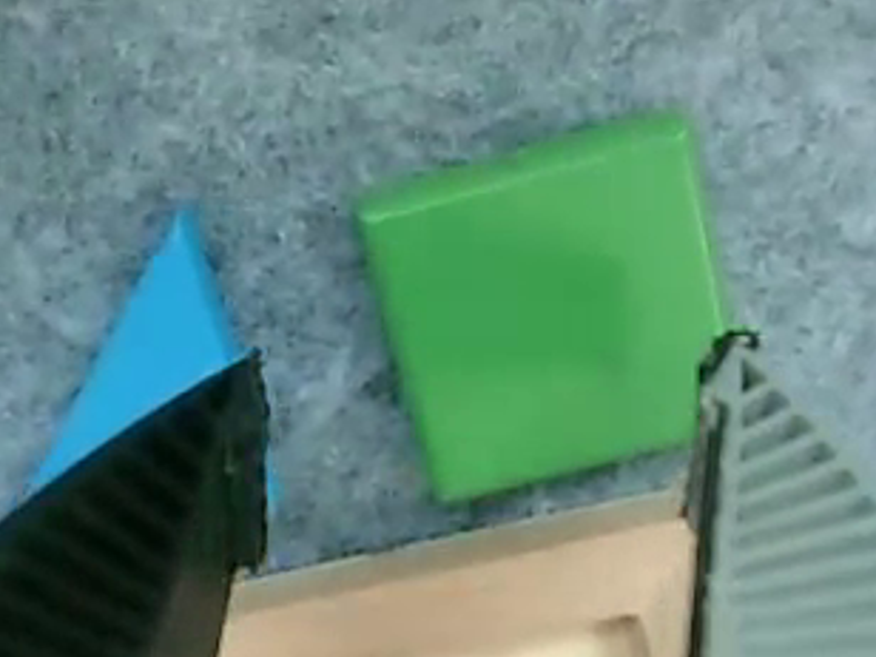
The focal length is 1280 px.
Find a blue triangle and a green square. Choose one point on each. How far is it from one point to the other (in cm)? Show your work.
Blue triangle: at (160, 356), depth ≈ 13.7 cm
Green square: at (538, 302), depth ≈ 13.4 cm
Gap across the image ≈ 4.0 cm
Depth gap = 13.7 − 13.4 = 0.3 cm
Distance = √(gap across the image² + depth gap²) = √(4.0² + 0.3²) = 4.0 cm
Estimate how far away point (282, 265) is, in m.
0.144
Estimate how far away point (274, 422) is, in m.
0.147
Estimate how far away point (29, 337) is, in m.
0.145
